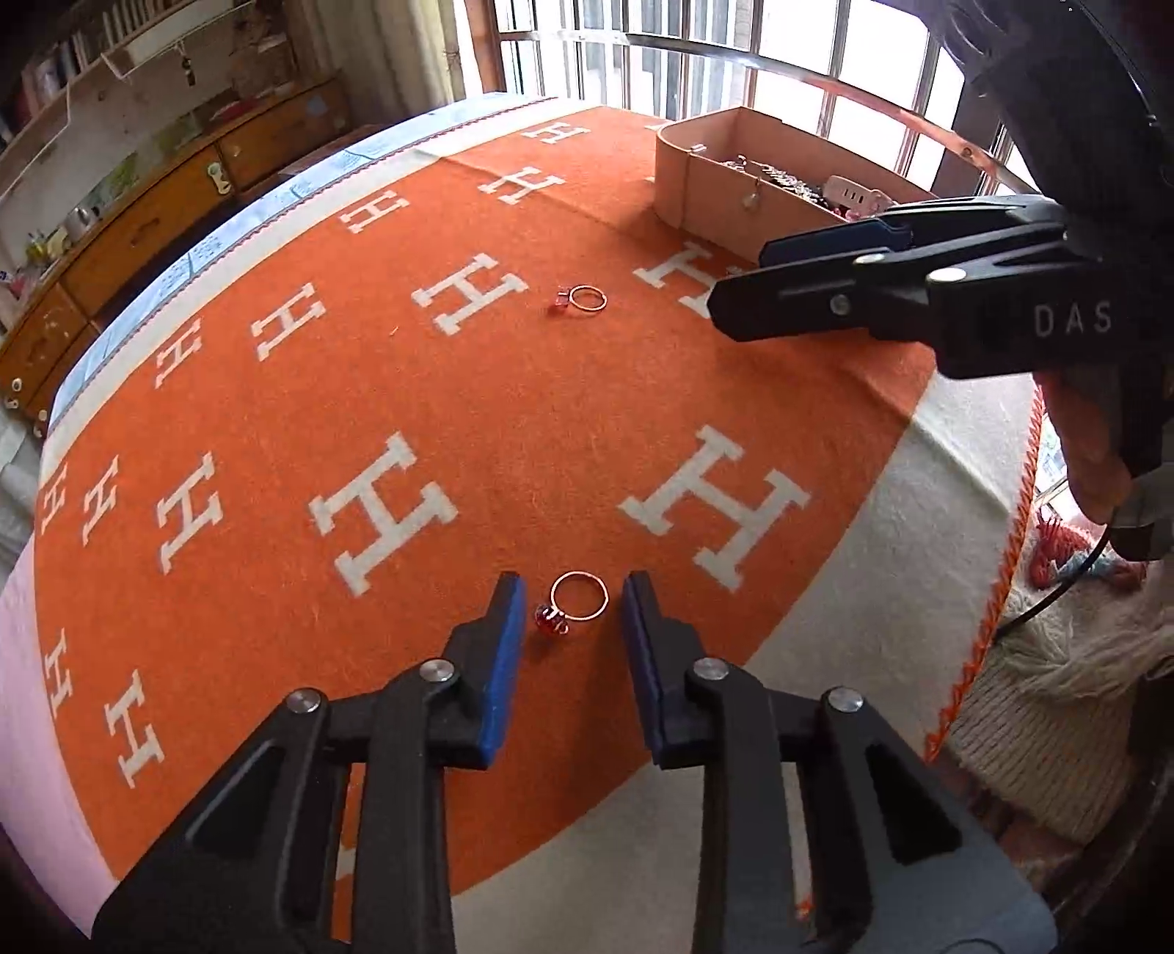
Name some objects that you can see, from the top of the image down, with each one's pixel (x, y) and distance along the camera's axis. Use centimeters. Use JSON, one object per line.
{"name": "wooden drawer cabinet", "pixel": [265, 144], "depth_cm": 67.2}
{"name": "tan jewelry box", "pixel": [739, 211], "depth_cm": 18.9}
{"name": "orange blanket", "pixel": [485, 351], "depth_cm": 18.2}
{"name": "ring with red gemstone", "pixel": [548, 616], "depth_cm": 12.1}

